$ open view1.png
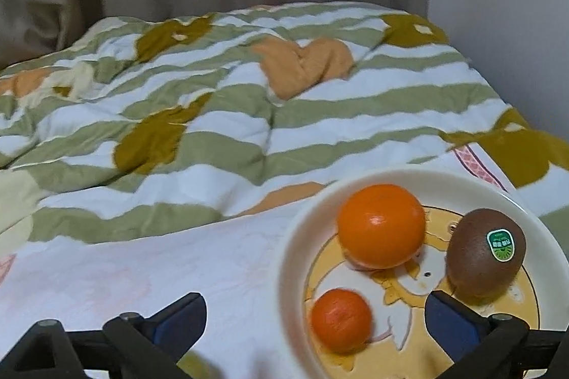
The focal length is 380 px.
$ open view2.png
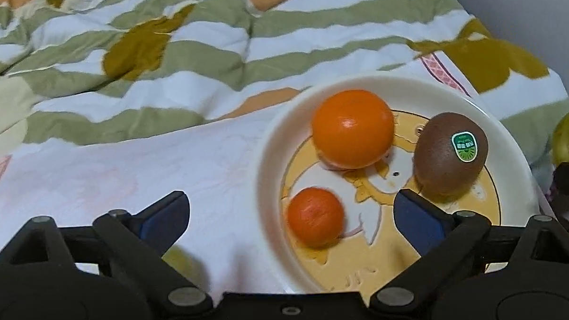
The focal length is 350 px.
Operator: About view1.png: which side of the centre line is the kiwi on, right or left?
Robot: right
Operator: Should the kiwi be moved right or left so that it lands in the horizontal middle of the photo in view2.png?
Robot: left
